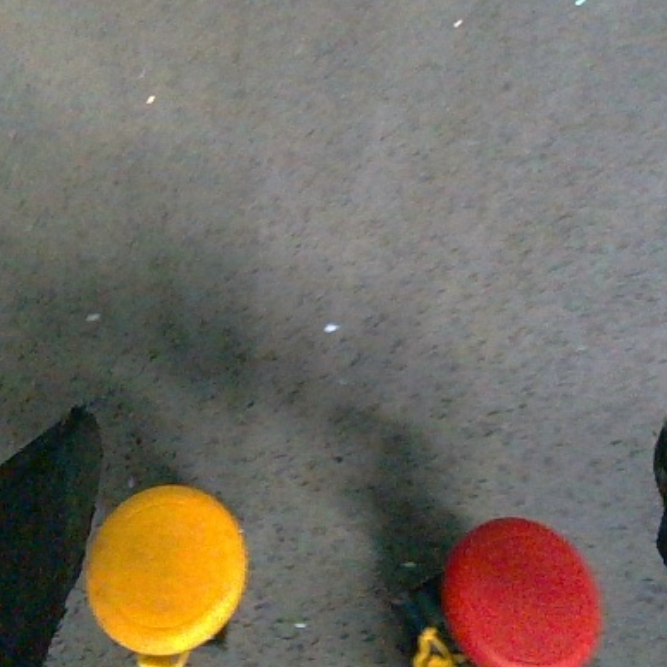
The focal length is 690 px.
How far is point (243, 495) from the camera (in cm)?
23.8
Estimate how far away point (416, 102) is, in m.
0.349
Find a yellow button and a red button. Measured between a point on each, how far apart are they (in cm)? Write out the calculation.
Yellow button: at (168, 571), depth ≈ 15.7 cm
Red button: at (521, 602), depth ≈ 16.0 cm
Difference in the image plane ≈ 8.2 cm
Depth difference = 16.0 − 15.7 = 0.3 cm
Distance = √(difference in the image plane² + depth difference²) = √(8.2² + 0.3²) = 8.2 cm
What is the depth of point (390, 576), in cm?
22.2
